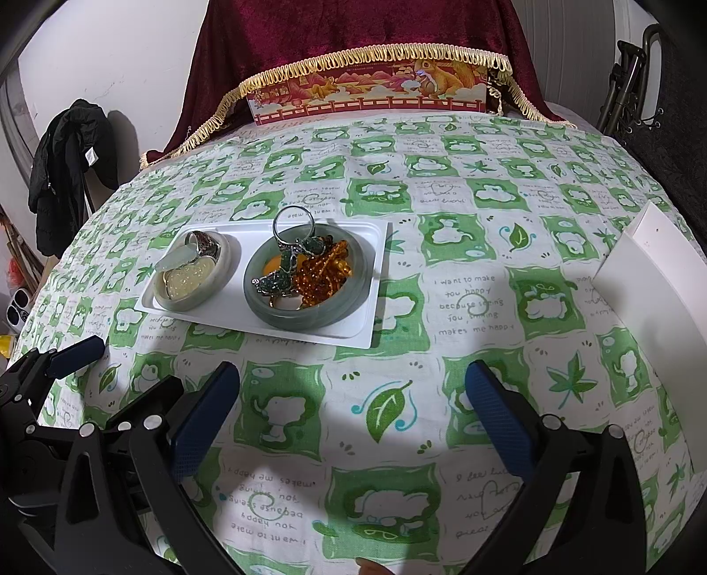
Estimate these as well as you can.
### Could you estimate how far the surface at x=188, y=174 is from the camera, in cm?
29.8cm

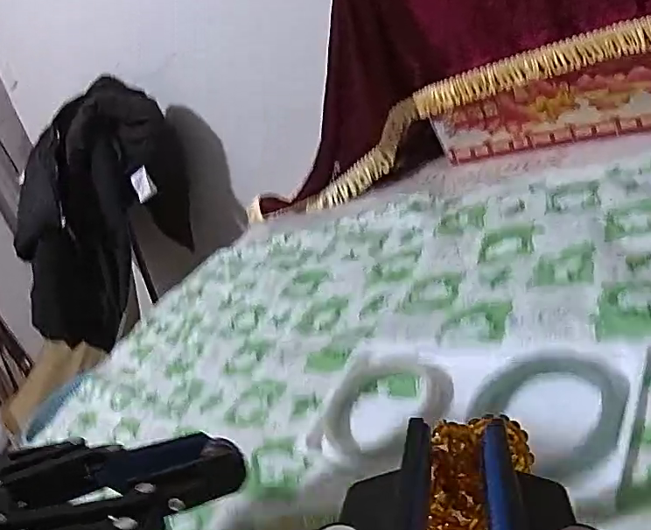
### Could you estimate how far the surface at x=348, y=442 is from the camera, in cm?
27.6cm

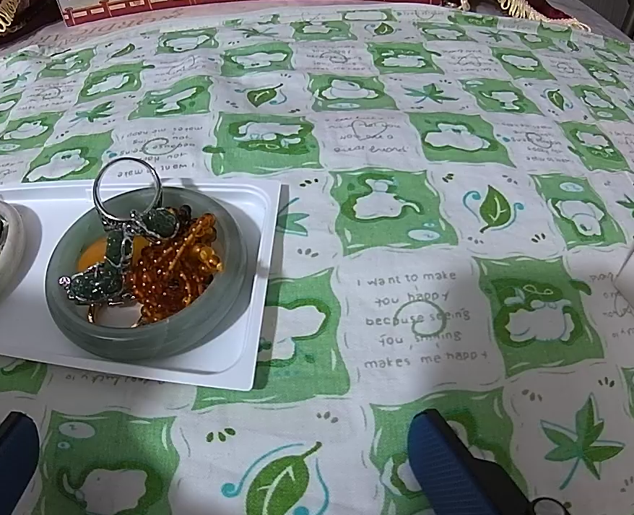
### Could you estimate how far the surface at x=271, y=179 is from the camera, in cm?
17.5cm

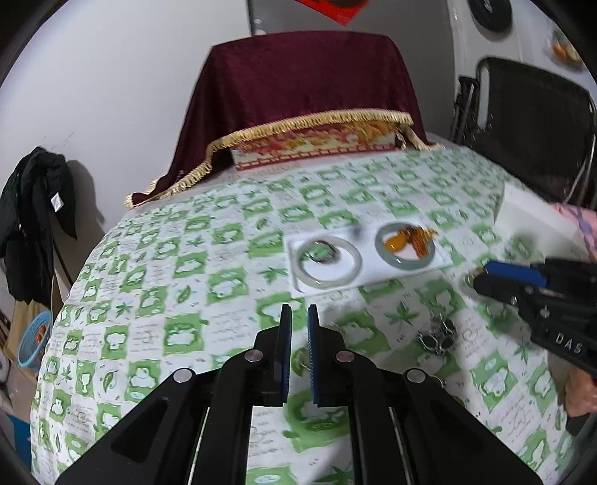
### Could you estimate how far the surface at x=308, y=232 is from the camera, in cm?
26.9cm

